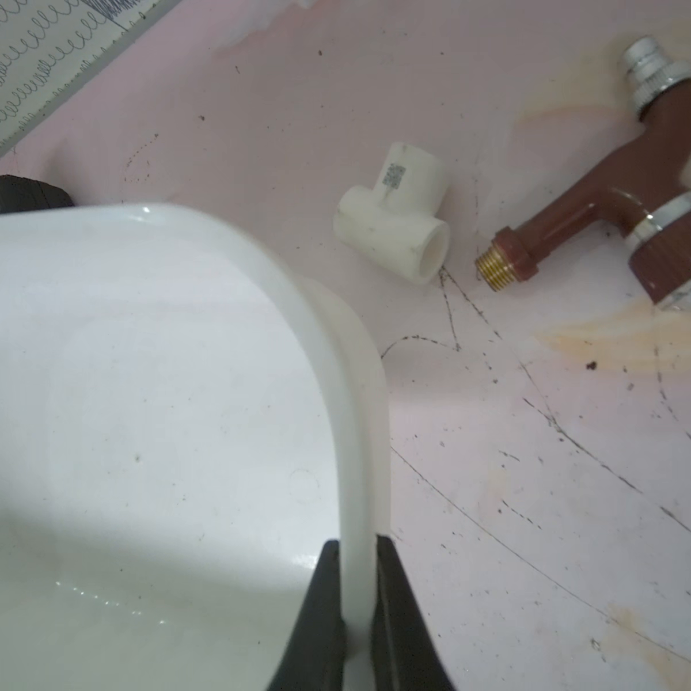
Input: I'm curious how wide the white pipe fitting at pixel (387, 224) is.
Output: About 0.057 meters.
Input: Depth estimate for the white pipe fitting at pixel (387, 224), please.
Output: The white pipe fitting at pixel (387, 224) sits about 0.204 meters away.
